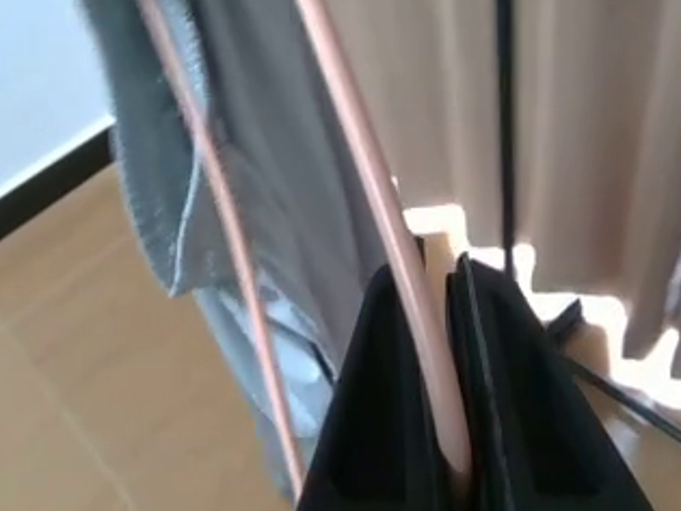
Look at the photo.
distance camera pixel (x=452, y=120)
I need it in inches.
around 45.5in

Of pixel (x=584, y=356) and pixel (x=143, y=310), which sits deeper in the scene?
pixel (x=143, y=310)

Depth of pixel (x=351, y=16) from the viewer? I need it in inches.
around 42.0in

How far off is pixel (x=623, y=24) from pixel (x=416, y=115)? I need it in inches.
around 18.0in

